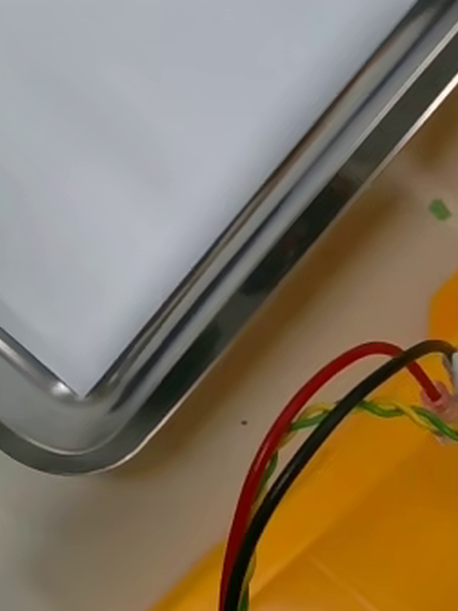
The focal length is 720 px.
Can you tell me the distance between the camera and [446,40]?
0.695 feet

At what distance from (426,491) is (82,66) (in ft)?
0.679

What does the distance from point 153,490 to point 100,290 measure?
89 millimetres

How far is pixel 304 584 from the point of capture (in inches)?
11.83

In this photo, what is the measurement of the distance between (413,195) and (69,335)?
0.461 ft

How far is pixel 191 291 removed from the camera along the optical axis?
0.874 feet

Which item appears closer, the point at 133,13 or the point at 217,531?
the point at 133,13

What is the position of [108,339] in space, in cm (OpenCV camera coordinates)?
(-4.7, 1.3, 28.0)

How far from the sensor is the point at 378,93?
232 mm

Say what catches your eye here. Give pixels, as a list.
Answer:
- cable (306, 457)

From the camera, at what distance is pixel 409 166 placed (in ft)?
0.833

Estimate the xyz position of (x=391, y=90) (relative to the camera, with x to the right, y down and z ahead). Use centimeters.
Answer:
(5.1, -6.8, 22.4)

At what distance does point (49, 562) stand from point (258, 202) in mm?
185

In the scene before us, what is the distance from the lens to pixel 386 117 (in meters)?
0.219

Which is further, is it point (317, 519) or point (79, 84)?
point (79, 84)

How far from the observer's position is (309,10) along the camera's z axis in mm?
240

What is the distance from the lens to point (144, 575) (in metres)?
0.313

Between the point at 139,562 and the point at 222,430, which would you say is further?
the point at 139,562
